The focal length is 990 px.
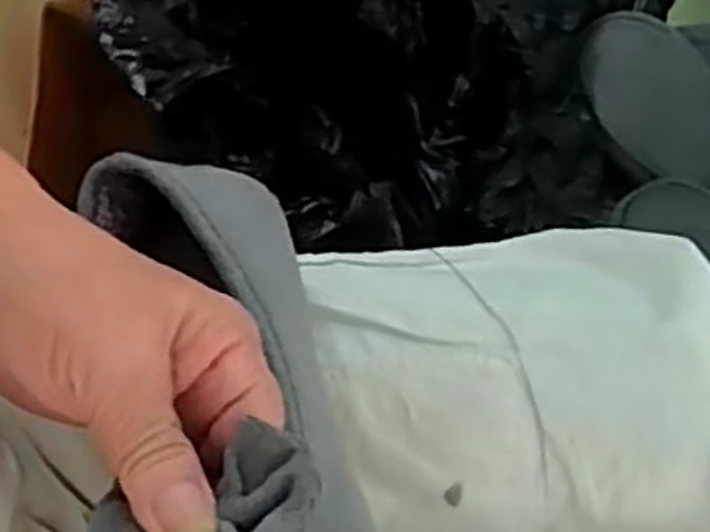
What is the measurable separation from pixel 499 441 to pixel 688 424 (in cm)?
8.2

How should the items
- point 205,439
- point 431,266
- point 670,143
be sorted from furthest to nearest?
point 670,143, point 431,266, point 205,439

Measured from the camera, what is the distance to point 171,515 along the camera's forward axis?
0.906 ft

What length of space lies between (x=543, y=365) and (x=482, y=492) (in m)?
0.06

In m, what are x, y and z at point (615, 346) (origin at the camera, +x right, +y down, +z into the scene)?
(0.111, 0.034, 0.419)

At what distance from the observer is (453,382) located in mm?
403

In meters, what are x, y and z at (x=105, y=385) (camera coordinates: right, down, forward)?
(-0.069, 0.033, 0.274)

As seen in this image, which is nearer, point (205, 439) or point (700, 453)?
point (205, 439)

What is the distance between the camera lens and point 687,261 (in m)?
0.45

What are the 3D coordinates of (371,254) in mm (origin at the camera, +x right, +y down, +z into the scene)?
(8, -5, 467)

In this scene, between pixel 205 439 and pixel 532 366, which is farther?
pixel 532 366

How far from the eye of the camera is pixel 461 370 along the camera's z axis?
15.93 inches

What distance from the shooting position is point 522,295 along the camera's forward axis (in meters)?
0.44

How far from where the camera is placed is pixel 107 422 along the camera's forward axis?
27.8cm

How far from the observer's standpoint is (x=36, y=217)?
0.30 m

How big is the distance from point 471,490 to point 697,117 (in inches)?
19.30

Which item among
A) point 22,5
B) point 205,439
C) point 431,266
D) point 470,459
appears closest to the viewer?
point 205,439

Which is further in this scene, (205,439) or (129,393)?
(205,439)

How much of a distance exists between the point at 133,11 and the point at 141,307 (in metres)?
0.43

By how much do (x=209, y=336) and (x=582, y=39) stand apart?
552 millimetres

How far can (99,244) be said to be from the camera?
30.2cm

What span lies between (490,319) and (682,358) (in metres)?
0.08

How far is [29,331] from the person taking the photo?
11.03 inches
